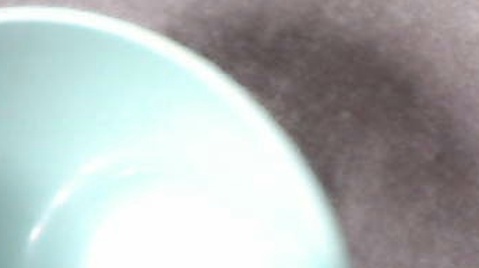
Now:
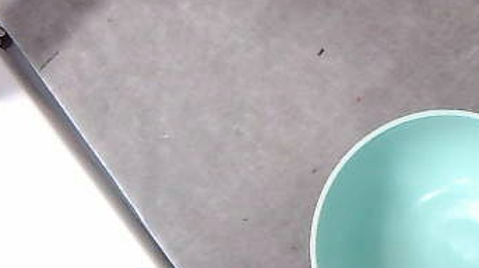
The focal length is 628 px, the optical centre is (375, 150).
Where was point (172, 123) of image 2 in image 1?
out of view
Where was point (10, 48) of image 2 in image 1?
out of view
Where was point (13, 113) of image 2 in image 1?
out of view
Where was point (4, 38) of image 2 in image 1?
out of view
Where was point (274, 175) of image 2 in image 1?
out of view
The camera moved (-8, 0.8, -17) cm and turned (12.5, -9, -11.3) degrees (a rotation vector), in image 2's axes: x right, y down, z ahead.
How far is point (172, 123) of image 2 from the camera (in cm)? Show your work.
Same point in image 1: out of view, so can't triangulate
Depth ~ 40.8 cm
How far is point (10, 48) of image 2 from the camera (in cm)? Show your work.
Same point in image 1: out of view, so can't triangulate
Depth ~ 47.7 cm
